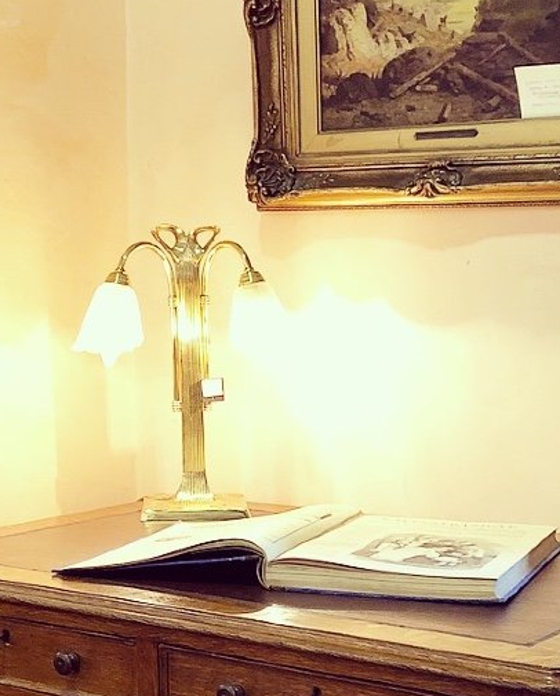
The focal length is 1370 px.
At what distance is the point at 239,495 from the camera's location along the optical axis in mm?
2186

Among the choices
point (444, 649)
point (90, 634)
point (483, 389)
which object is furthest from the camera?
point (483, 389)

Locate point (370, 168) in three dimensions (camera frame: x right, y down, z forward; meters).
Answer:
(0.14, -0.27, 2.14)

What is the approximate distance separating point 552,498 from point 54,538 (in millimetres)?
745

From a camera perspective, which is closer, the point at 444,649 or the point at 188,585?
the point at 444,649

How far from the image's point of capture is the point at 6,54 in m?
2.27

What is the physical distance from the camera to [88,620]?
5.47 ft

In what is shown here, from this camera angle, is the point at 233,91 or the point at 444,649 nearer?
the point at 444,649

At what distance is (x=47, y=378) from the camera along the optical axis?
233cm

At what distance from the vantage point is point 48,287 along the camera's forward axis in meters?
2.33

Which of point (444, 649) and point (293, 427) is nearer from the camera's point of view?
point (444, 649)

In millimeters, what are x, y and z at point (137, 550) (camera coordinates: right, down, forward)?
(-183, 260, 1747)

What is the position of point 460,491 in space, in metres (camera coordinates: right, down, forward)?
(0.28, 0.22, 2.11)

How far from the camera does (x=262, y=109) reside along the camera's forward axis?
88.2 inches

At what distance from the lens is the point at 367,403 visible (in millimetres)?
2191

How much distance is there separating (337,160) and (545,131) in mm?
346

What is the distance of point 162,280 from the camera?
8.01 feet

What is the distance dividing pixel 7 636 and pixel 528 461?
80 centimetres

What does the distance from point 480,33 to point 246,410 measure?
0.72 m

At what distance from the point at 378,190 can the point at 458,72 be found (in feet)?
0.68

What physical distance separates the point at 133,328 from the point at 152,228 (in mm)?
400

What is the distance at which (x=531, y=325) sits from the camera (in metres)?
2.03

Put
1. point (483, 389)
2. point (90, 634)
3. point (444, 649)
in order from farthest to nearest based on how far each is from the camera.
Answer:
point (483, 389)
point (90, 634)
point (444, 649)
